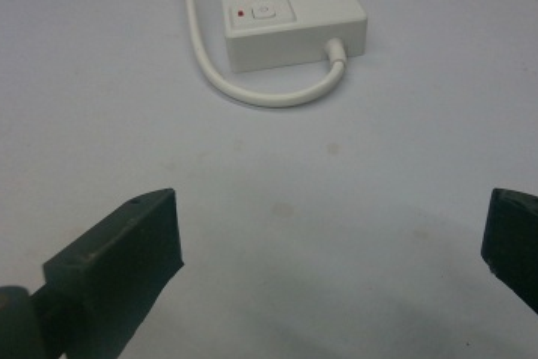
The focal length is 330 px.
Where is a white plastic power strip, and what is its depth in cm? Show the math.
Position in the image: (281, 32)
Edge pixels: (196, 53), (362, 53)
Apparent span = 362 - 196 = 166 px
Physical span ≈ 10.4 cm
Distance from the camera = focal length * physical span / apparent span = 330 * 10.4 / 166 = 20.7 cm
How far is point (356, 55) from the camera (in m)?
0.211
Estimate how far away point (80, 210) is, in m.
0.146
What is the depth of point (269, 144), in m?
0.167
